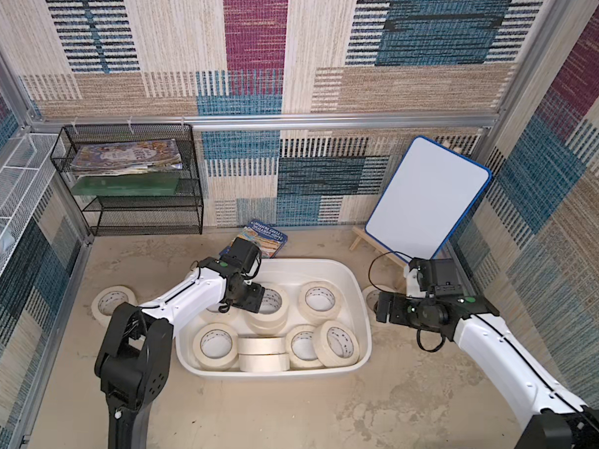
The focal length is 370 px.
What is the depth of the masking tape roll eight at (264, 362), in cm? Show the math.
Endpoints: (239, 362), (290, 362)
Real size ≈ 11.7 cm
Size in pixels = 290 − 239 = 51 px
Depth = focal length × real size ÷ size in pixels = 370 × 11.7 ÷ 51 = 84.9 cm
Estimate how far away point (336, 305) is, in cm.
101.0
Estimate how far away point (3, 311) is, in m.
0.858
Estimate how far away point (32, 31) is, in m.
0.805
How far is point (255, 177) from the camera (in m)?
1.132
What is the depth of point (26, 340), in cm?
94.2
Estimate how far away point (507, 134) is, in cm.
97.0
